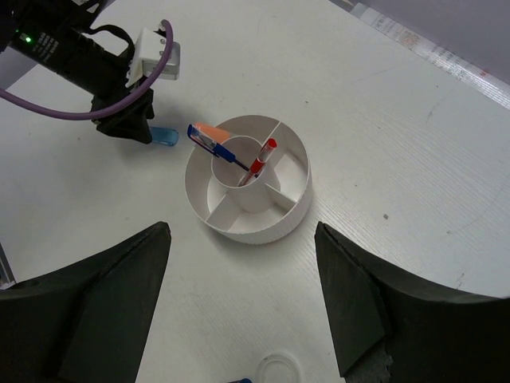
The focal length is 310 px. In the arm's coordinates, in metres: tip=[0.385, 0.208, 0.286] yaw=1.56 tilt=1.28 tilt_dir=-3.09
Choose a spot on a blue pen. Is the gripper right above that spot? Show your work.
Blue pen: pixel (217, 149)
Where the gripper would land: (296, 288)
Offset right in the image: about -0.067 m
Offset up in the image: about 0.132 m
Image right, in the arm's axes = (cos(yaw), sin(yaw)) = (cos(1.56), sin(1.56)) = (0.011, 1.000)
Image up, in the arm's axes = (-sin(yaw), cos(yaw)) = (-1.000, 0.011)
Move = offset right * image right + offset up * image up = -0.067 * (0.011, 1.000) + 0.132 * (-1.000, 0.011) = (-0.133, -0.066) m
New position = tip + move = (0.385, 0.208) + (-0.133, -0.066) = (0.252, 0.142) m
Length of the move = sqrt((-0.133)^2 + (-0.066)^2) = 0.148 m
Lined up (within 0.02 m)? 0.148 >= 0.02, so no
